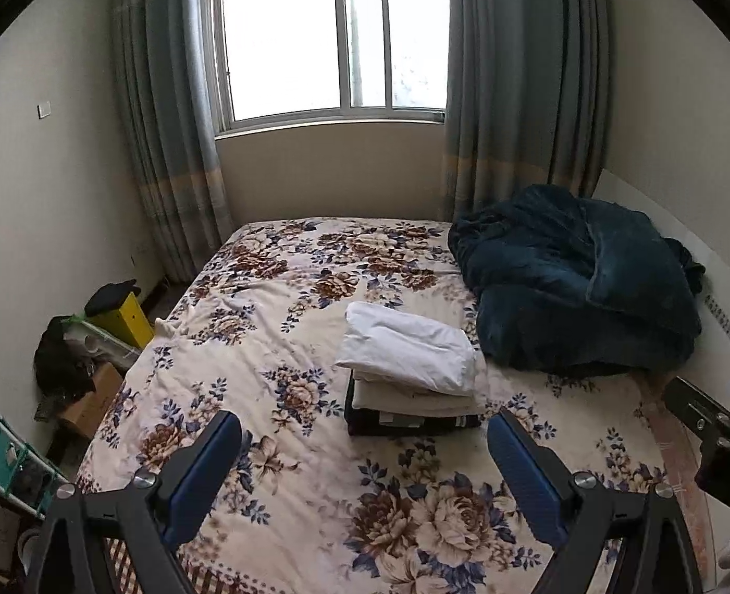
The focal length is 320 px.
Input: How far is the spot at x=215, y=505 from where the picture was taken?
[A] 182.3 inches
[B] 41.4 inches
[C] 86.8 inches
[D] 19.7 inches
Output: [D]
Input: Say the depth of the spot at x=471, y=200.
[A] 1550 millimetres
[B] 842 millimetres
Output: [A]
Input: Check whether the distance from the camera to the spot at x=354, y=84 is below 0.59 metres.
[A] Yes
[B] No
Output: [B]
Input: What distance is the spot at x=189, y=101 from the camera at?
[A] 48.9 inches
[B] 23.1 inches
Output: [A]
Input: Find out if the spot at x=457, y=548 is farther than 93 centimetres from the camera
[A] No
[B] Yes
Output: [A]
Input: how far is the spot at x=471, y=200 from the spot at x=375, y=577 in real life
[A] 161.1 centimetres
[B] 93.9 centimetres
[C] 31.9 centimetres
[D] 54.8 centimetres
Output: [A]
